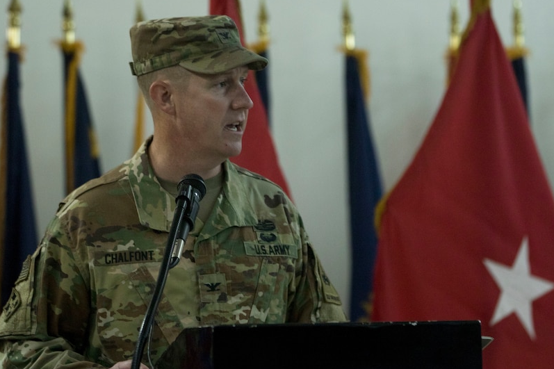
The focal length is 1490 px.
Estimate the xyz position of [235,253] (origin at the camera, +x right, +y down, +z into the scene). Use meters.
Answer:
(-0.09, 0.14, 3.10)

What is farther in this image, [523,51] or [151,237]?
[523,51]

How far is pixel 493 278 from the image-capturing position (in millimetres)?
5085

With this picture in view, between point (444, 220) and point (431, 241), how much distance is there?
0.29 ft

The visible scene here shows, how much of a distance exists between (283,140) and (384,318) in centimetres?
130

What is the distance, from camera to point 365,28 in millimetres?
6437

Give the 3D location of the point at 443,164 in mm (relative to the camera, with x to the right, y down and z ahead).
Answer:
(592, -72, 5312)

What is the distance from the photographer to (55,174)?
220 inches

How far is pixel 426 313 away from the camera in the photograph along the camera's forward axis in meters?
5.08

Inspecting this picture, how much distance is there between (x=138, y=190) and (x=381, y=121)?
3.41m

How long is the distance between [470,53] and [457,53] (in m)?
0.24

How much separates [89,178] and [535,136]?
2232 millimetres

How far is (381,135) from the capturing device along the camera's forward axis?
6.41 metres

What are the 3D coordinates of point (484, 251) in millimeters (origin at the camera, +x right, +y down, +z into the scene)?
(711, 228, 5101)

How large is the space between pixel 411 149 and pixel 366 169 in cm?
56

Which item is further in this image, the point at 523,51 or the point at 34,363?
the point at 523,51

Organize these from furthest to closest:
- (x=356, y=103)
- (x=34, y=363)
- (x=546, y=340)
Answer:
1. (x=356, y=103)
2. (x=546, y=340)
3. (x=34, y=363)

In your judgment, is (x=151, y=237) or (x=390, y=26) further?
(x=390, y=26)

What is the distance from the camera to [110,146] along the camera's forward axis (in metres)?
5.72

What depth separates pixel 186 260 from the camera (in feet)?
9.91

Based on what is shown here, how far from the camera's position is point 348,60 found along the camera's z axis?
5960mm

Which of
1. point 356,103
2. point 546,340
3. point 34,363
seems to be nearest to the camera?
point 34,363

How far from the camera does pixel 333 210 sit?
20.4ft
